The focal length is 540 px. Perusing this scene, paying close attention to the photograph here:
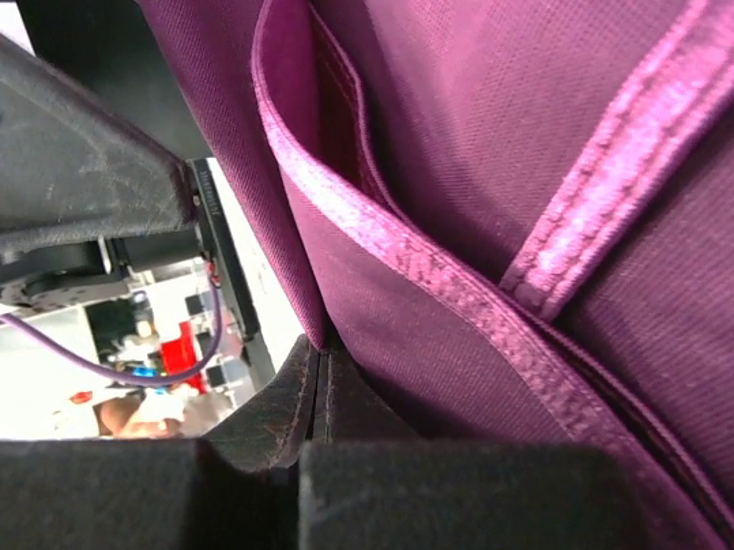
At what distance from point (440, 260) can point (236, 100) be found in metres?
0.060

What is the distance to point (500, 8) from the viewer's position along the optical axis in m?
0.061

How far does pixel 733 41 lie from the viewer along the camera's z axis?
0.040m

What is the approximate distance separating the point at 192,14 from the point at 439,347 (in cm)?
7.4

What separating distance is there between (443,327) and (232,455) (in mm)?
36

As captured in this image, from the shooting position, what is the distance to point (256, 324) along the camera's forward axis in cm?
35.4

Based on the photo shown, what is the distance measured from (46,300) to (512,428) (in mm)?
335

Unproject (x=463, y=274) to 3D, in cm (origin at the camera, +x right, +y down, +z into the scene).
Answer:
(1.2, 0.0, 7.0)

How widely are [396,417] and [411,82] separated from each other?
0.052m

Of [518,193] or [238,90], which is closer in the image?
[518,193]

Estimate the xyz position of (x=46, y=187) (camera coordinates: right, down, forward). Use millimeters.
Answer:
(-57, -16, 92)

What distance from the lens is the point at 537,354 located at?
65 millimetres

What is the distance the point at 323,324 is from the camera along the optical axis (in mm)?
131

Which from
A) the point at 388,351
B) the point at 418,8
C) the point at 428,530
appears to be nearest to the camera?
the point at 428,530

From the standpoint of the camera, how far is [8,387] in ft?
6.950

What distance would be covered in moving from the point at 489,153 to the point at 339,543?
0.052 metres

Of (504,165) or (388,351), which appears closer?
(504,165)

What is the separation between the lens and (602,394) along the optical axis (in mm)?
63

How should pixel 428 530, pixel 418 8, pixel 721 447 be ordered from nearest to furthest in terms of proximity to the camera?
1. pixel 428 530
2. pixel 721 447
3. pixel 418 8

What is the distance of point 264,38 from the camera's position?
85 mm

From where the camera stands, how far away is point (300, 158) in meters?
0.078

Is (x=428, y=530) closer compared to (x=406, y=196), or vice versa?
(x=428, y=530)

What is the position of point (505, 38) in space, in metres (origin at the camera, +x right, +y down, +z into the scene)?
(0.016, -0.027, 0.061)
